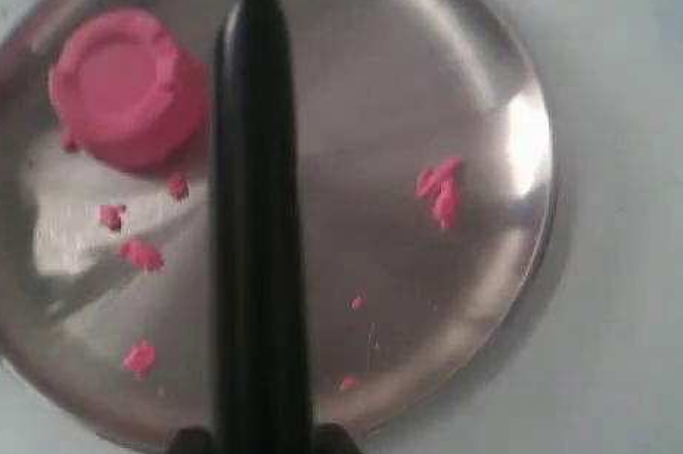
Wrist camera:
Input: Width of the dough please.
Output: My estimate is 7.3 centimetres.
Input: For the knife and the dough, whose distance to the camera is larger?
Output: I think the dough.
